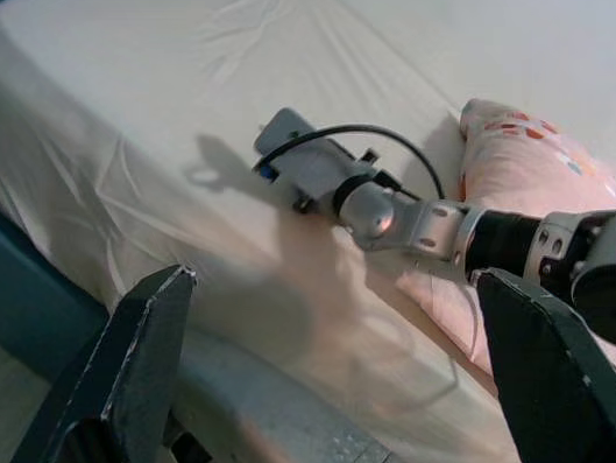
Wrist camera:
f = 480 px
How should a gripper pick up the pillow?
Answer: Pinch a corner or edge of its soft fabric gently and lift slowly so it doesn't slip.
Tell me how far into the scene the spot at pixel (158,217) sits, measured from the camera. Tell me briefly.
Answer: Around 15.9 inches.
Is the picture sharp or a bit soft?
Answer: A bit soft and grainy
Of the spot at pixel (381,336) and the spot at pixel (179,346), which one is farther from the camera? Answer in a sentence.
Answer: I think the spot at pixel (381,336).
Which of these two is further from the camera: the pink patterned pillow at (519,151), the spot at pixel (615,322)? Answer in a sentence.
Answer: The pink patterned pillow at (519,151) is further away.
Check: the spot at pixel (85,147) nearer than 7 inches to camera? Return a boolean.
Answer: False
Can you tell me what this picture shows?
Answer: A robotic arm with a black cable reaches over a surface covered by a pale, wrinkled sheet, beside a pink patterned pillow, with dark gripper fingers in the foreground.
